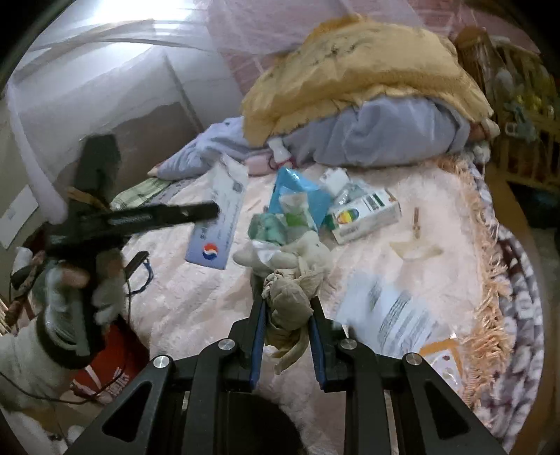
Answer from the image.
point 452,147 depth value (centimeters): 27.7
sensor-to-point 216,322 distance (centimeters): 27.2
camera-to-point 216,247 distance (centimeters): 21.8
